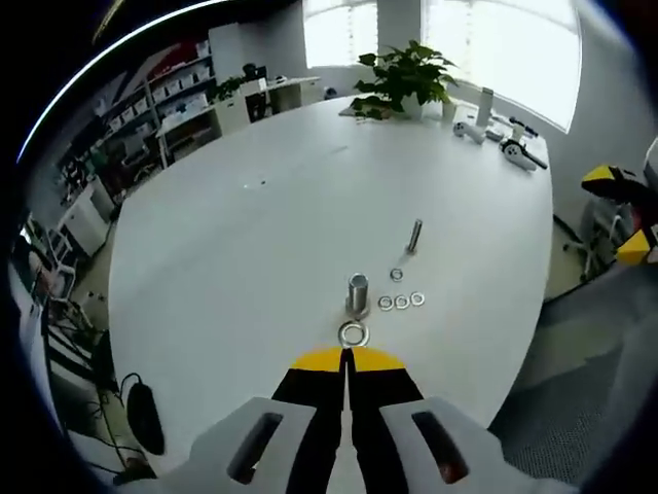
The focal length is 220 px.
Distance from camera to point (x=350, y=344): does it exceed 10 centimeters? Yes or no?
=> yes
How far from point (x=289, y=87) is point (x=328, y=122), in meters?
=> Roughly 2.761 meters.
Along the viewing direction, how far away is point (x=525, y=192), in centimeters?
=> Point (x=525, y=192) sits about 42.7 centimeters away.
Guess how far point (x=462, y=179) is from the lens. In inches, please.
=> Roughly 17.5 inches from the viewpoint.
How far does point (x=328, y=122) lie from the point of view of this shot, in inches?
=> The camera is 28.2 inches from point (x=328, y=122).
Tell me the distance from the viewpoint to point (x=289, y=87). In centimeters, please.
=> The depth is 250.8 centimeters.
